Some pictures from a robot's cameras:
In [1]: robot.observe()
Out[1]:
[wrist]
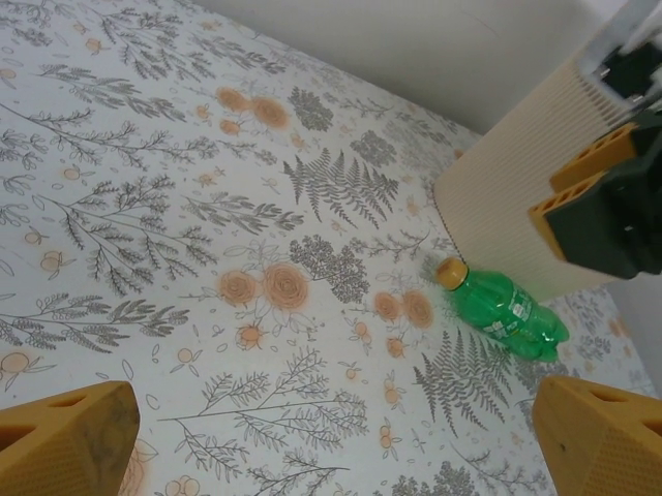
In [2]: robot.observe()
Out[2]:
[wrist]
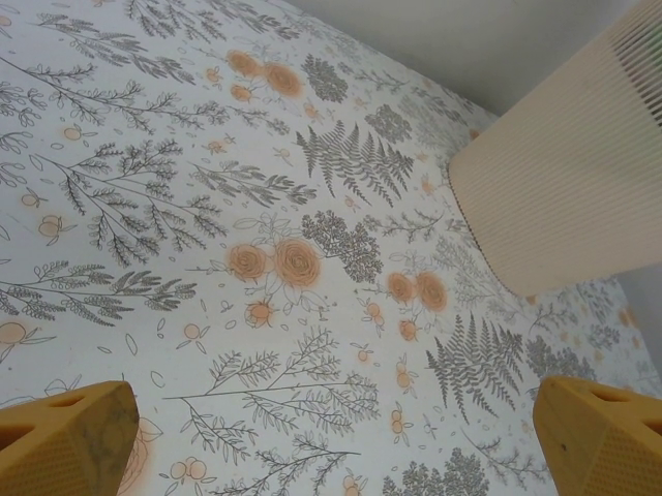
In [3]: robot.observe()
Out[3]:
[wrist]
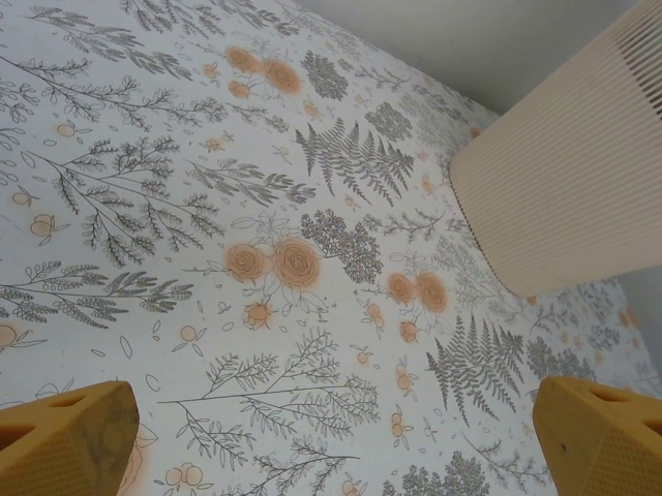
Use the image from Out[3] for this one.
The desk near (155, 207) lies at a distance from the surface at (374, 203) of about 204 mm.
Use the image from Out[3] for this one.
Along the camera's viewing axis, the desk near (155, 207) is 267 mm out.
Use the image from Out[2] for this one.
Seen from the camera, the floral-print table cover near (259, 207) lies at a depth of 320 mm.
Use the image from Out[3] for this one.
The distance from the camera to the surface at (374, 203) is 393 mm.
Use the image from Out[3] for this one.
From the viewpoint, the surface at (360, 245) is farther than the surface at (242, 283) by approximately 79 mm.
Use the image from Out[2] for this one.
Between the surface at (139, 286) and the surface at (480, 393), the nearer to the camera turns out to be the surface at (139, 286).
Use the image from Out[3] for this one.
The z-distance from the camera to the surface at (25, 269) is 212 mm.
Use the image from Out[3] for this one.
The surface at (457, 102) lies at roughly 586 mm from the camera.
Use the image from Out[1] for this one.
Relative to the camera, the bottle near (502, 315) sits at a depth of 398 mm.
